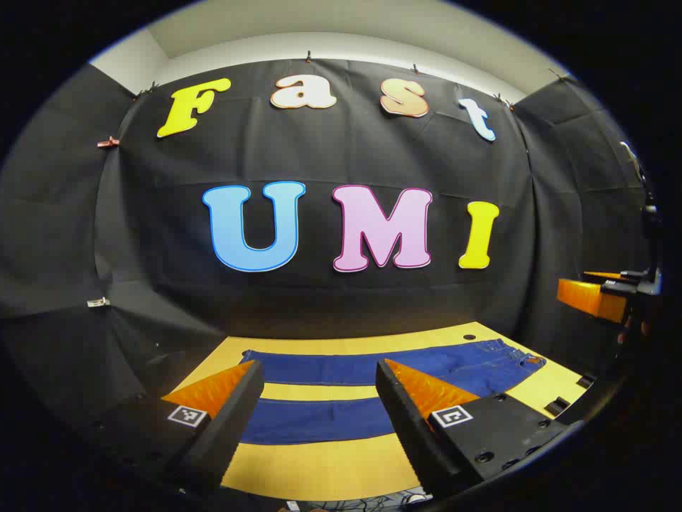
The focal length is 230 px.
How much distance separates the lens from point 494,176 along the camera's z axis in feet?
2.60

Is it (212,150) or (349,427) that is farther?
(212,150)

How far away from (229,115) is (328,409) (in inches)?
43.34

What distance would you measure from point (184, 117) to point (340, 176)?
2.380ft

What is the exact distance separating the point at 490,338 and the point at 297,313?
0.77 m

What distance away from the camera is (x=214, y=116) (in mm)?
616

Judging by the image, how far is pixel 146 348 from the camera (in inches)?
23.02

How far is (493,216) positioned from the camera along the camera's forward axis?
2.640 feet

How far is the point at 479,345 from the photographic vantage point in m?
0.66

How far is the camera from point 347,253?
0.74m

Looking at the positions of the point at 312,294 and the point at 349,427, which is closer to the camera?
the point at 349,427

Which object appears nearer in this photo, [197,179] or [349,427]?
[349,427]

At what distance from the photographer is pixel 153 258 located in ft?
2.12

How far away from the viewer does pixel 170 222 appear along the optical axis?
638mm

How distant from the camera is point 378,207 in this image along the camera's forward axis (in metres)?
0.72

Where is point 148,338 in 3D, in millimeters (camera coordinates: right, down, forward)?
(-761, 376, 610)

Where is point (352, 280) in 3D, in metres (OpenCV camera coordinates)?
(0.040, 0.094, 0.764)

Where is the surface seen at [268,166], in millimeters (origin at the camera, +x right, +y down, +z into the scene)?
(-232, -336, 670)

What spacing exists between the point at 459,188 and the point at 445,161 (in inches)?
5.19

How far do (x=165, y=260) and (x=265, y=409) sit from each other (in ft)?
2.20

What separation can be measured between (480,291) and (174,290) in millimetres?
1260
